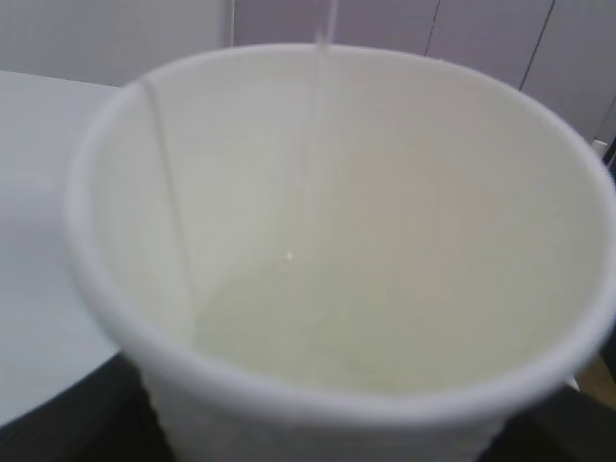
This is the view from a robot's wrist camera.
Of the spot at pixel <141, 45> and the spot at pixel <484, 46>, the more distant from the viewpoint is the spot at pixel <484, 46>.
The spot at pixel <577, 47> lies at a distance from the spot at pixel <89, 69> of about 127.6 cm.
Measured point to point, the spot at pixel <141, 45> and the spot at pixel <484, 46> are 108.3 cm apart.
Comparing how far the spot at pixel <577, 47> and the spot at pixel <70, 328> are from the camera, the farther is the spot at pixel <577, 47>.
